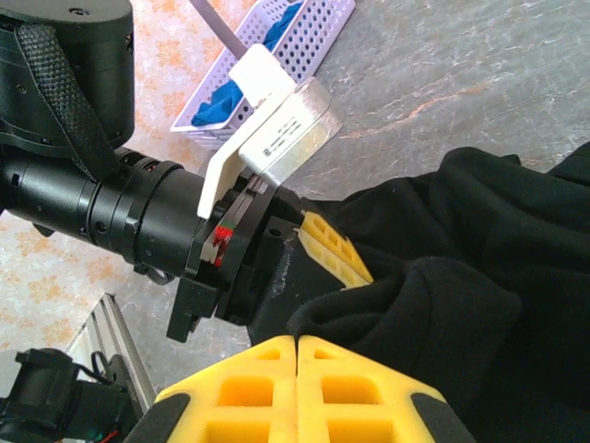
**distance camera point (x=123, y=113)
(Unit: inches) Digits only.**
6.3

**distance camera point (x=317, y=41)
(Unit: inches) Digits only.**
22.5

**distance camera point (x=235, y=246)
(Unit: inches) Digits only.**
6.1

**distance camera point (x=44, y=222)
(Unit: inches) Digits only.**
7.1

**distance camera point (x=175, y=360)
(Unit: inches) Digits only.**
17.7

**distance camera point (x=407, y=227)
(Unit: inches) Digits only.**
10.4

